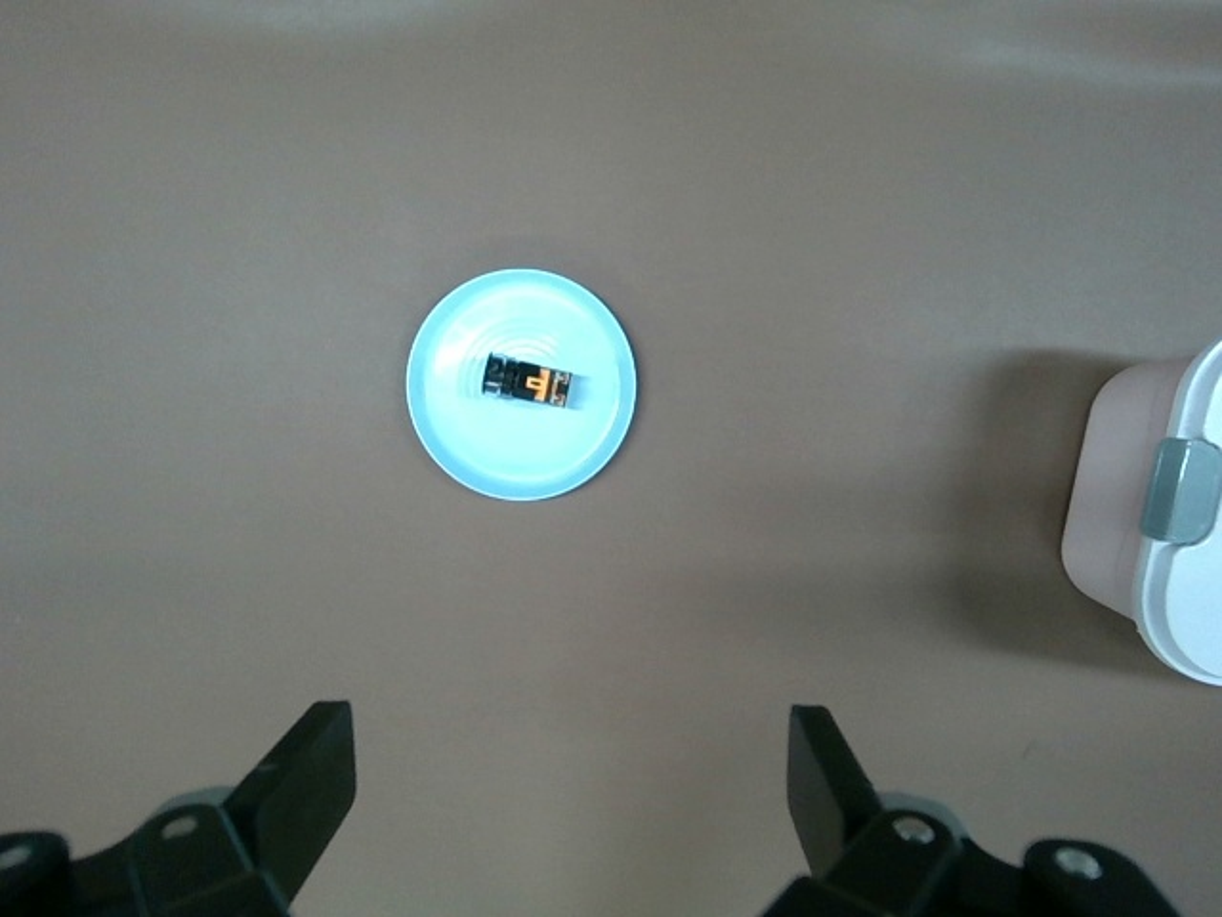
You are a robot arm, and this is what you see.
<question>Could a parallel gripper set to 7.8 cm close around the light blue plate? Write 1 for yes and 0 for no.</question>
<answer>0</answer>
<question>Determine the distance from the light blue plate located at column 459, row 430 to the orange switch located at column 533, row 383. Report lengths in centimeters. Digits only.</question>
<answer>8.5</answer>
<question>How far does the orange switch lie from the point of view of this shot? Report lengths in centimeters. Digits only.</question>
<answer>57.5</answer>
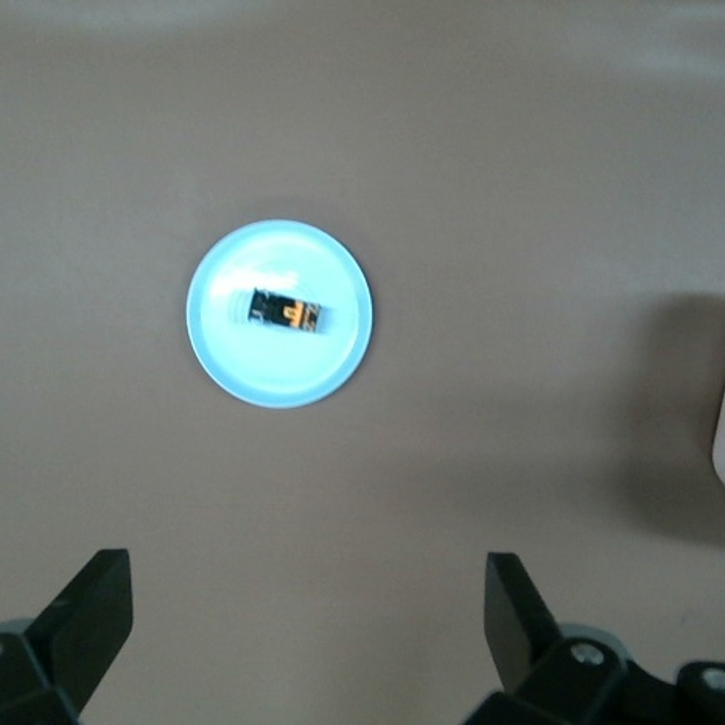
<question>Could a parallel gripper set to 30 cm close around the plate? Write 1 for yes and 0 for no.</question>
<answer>1</answer>
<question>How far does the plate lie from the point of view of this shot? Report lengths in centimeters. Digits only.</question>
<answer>62.2</answer>
